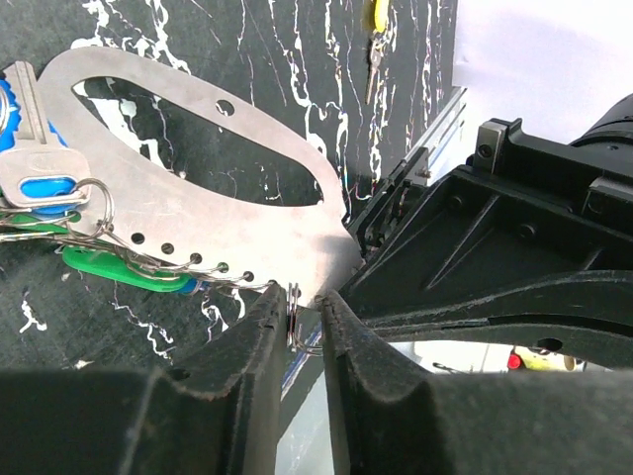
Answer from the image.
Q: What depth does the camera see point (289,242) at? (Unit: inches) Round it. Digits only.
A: 6
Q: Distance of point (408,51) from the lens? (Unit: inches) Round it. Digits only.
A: 18
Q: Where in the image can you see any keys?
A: (36,148)
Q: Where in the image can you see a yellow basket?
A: not in this picture
